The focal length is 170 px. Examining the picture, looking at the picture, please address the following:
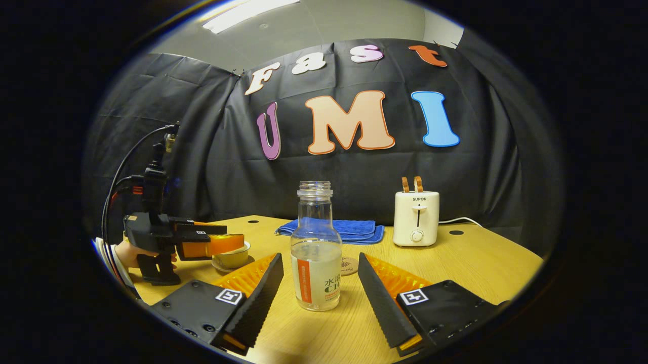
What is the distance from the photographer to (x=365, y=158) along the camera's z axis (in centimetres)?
62.4

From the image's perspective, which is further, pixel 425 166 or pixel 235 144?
pixel 235 144

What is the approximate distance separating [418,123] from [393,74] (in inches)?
12.88

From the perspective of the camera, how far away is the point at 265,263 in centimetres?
12.0

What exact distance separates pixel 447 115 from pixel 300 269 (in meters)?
0.78

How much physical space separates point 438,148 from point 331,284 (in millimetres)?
640

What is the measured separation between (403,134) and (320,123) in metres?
0.37

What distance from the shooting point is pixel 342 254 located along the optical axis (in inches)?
15.00

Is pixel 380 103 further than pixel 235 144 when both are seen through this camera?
No

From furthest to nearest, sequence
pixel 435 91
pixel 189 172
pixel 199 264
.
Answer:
pixel 189 172
pixel 435 91
pixel 199 264

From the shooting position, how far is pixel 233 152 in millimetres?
906

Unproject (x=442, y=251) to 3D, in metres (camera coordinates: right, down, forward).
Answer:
(0.306, 0.190, 0.301)

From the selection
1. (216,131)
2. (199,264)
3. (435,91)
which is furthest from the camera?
(216,131)

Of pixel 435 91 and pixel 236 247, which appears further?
pixel 435 91

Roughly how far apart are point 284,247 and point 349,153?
474mm

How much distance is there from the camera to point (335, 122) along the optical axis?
2.162ft

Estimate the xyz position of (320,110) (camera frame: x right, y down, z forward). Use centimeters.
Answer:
(-1.6, -40.6, 68.5)

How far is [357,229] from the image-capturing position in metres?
0.52

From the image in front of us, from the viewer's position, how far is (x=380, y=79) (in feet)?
1.87

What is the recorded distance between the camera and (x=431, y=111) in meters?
0.50

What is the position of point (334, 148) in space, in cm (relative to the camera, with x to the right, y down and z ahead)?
(4.6, -18.4, 67.1)

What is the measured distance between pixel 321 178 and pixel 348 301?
570 mm

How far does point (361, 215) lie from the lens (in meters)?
0.64
